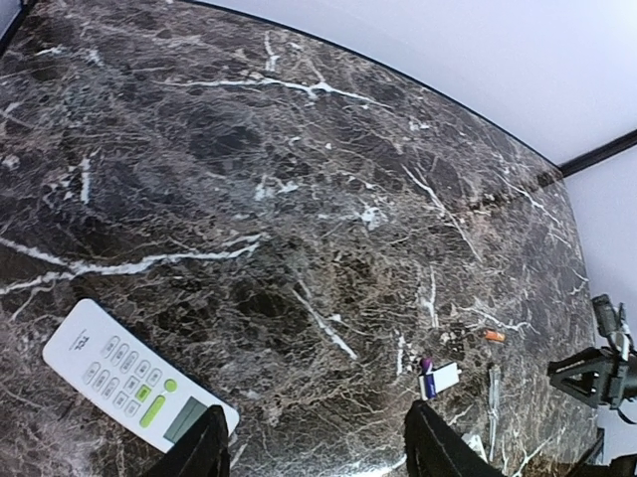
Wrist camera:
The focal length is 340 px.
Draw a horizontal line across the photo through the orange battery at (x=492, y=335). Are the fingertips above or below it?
Below
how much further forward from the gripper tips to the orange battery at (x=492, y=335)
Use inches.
About 9.3 in
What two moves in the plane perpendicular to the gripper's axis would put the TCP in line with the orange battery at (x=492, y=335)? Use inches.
8.9 in right, then 7.0 in down
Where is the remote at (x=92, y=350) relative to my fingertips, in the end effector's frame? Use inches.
5.7 in left, then 2.1 in down, then 3.0 in forward
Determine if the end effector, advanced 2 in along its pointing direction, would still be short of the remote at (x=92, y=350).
Yes
